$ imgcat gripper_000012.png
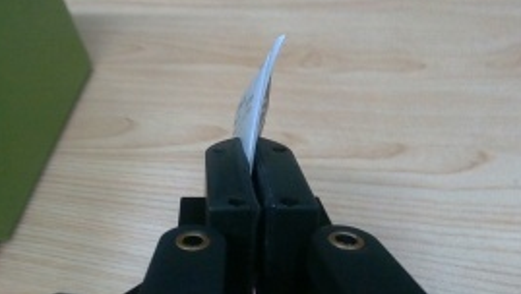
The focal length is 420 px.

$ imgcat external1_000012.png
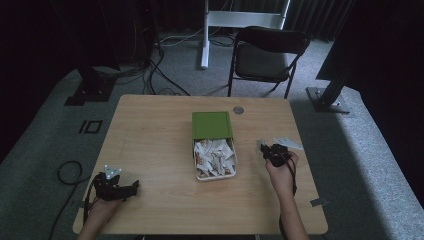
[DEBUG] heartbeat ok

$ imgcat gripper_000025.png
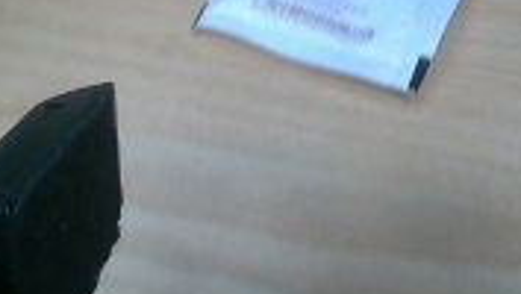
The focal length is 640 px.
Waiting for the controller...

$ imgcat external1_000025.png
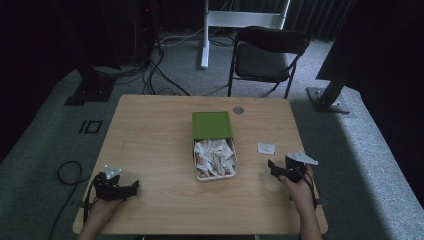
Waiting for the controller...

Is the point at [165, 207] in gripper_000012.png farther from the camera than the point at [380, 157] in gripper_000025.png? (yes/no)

Yes

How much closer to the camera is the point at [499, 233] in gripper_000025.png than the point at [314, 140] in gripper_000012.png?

6.5 cm

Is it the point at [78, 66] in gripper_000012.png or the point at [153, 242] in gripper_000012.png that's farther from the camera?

The point at [78, 66] in gripper_000012.png

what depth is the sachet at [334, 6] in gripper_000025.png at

Approx. 17.5 cm

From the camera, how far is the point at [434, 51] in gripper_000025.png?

Approx. 16.4 cm

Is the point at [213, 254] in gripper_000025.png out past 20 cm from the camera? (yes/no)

No

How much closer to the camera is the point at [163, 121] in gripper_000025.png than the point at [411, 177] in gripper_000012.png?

2.6 cm

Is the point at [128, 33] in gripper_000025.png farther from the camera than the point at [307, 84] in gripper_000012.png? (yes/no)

No

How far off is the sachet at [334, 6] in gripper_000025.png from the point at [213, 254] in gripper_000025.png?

Approx. 7.6 cm

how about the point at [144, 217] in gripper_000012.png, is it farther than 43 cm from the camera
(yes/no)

No

